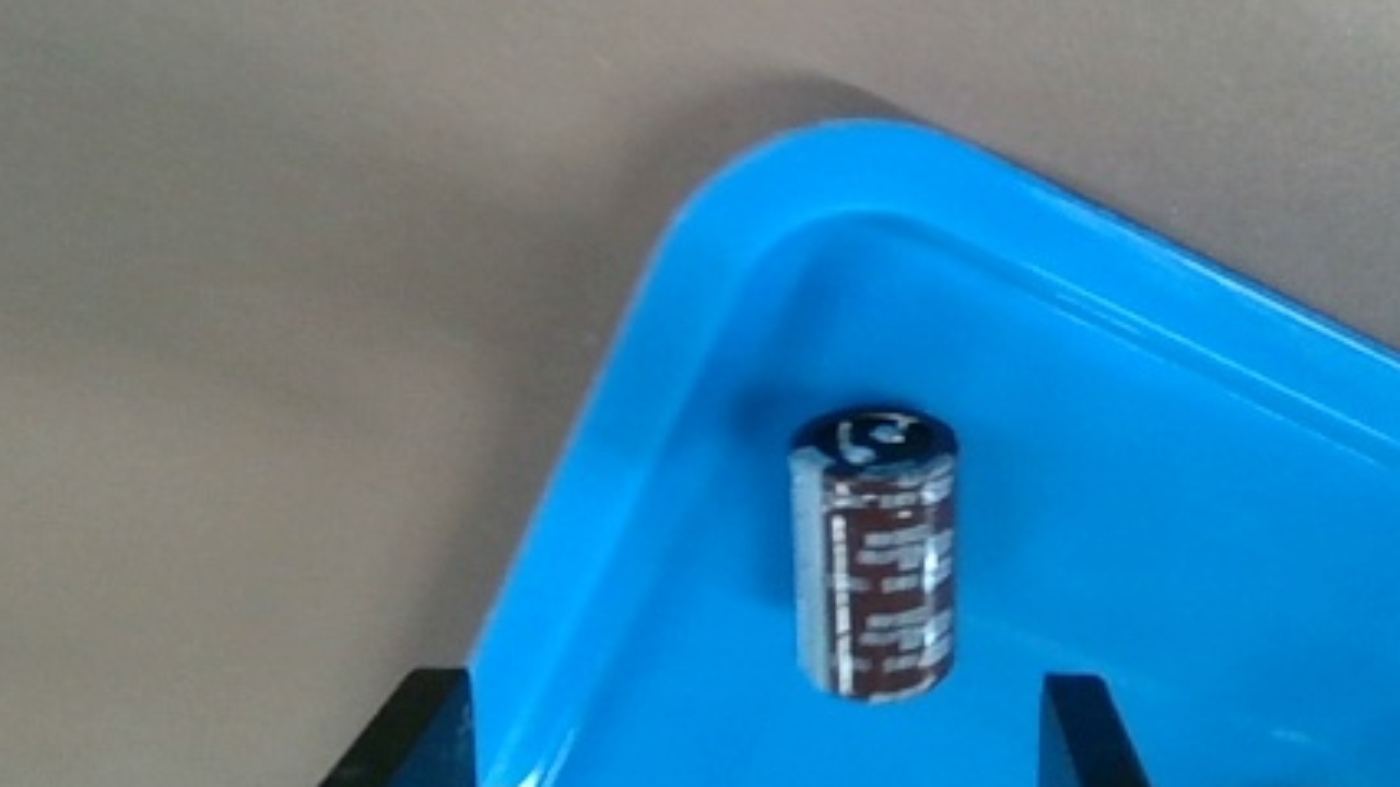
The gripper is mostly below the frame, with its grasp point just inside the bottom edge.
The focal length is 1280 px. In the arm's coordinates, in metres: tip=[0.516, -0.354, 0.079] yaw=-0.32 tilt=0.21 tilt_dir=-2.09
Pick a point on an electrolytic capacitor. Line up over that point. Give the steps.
Electrolytic capacitor: at (877, 555)
Where the gripper would land: (788, 540)
Gap right in the image ≈ 0.016 m
Gap up in the image ≈ 0.000 m
Image right, in the arm's axes = (cos(yaw), sin(yaw)) = (cos(-0.32), sin(-0.32)) = (0.949, -0.315)
Image up, in the arm's axes = (-sin(yaw), cos(yaw)) = (0.315, 0.949)
Move = gap right × image right + gap up × image up = 0.016 × (0.949, -0.315) + 0.000 × (0.315, 0.949) = (0.015, -0.005) m
Goal = tip + move = (0.516, -0.354) + (0.015, -0.005) = (0.531, -0.359) m
Length of the move = √(0.015² + (-0.005)²) = 0.016 m
Lined up to begin with (within 0.02 m)? 0.016 < 0.02, so yes
